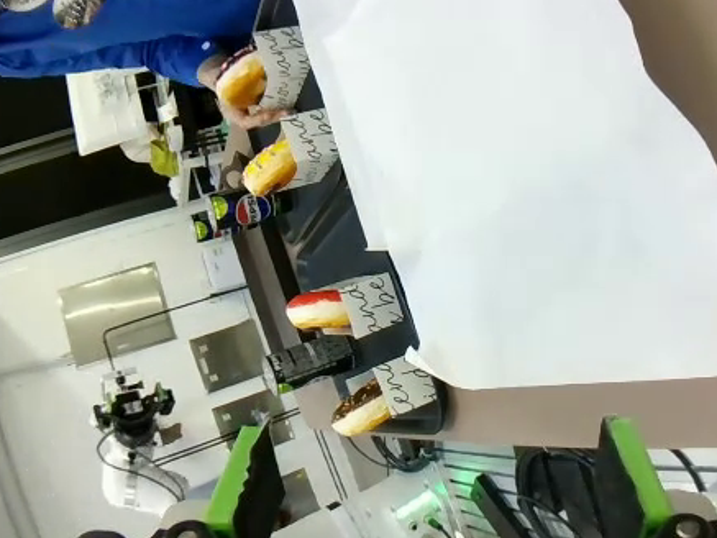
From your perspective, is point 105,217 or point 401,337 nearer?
point 401,337

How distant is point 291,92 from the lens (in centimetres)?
65.3

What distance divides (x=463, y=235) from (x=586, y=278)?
4.74 inches

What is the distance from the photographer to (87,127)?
247.8cm

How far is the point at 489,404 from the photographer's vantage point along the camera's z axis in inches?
19.16

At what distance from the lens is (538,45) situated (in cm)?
26.9

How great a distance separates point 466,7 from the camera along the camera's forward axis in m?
0.307

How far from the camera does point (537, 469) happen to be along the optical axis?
2.280 ft

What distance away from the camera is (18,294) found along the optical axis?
316.7 cm

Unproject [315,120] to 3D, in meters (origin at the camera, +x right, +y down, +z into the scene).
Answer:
(-0.048, -0.161, 0.632)

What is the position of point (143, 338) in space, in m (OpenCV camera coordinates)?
(-1.279, 0.408, 3.359)

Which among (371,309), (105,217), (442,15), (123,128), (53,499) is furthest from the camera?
(105,217)

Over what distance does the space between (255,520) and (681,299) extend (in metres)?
0.200

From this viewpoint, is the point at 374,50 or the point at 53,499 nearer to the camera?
the point at 374,50

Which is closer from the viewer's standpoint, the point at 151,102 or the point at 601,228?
the point at 601,228

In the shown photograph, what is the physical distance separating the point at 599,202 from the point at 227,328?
3375mm

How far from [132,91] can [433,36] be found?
2535 mm

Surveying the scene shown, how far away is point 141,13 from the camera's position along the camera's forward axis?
2.391 ft

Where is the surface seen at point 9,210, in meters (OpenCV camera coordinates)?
(-2.171, -0.352, 3.232)

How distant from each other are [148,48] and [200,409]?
2857 millimetres

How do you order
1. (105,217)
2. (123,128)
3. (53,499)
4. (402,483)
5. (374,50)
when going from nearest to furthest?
(374,50) → (402,483) → (123,128) → (53,499) → (105,217)

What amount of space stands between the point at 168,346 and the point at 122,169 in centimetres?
114.0

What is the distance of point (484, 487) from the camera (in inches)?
33.44
